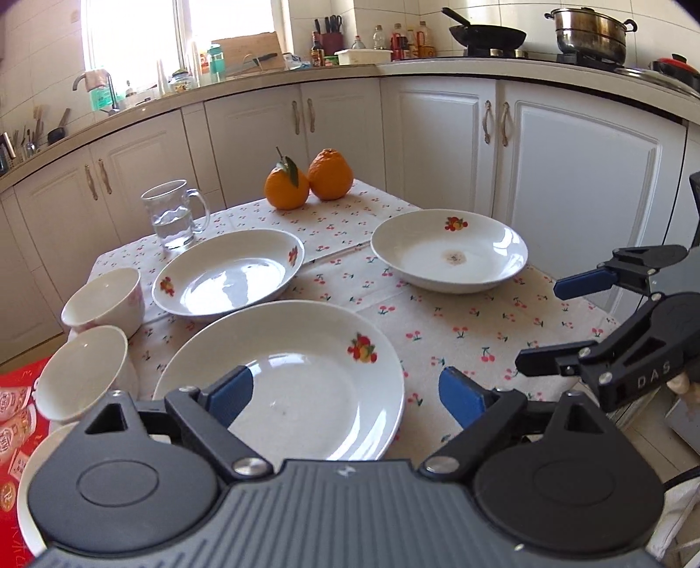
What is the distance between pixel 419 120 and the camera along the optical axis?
114.0 cm

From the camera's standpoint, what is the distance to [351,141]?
132.5 cm

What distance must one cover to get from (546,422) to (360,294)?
0.266m

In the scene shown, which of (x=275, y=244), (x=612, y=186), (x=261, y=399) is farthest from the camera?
(x=612, y=186)

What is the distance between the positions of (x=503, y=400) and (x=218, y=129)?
1.261 m

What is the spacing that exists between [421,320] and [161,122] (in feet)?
3.771

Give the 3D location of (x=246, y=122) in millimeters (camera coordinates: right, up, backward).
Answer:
(-380, 650, -1078)

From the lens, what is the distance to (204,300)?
342mm

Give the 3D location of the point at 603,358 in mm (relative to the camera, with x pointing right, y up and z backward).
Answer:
(128, -33, -124)

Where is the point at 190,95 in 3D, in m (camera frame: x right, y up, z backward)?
(-0.544, 0.691, -0.889)

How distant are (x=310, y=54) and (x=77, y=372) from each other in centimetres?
178.9

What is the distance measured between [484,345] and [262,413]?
190 millimetres

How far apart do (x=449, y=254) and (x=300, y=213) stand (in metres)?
0.270

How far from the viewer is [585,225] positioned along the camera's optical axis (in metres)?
0.718

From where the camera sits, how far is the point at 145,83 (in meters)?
1.145

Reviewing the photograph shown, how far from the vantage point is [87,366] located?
0.230 m

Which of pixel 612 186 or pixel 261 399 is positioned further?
pixel 612 186

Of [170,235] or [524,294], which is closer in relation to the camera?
[524,294]

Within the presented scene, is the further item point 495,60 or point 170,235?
point 495,60

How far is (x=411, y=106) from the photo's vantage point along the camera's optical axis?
1136 mm

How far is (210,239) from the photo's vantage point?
0.409 metres

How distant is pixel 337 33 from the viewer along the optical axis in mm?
1335

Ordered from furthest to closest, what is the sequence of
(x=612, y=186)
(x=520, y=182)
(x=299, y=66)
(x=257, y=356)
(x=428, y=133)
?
(x=299, y=66), (x=428, y=133), (x=520, y=182), (x=612, y=186), (x=257, y=356)
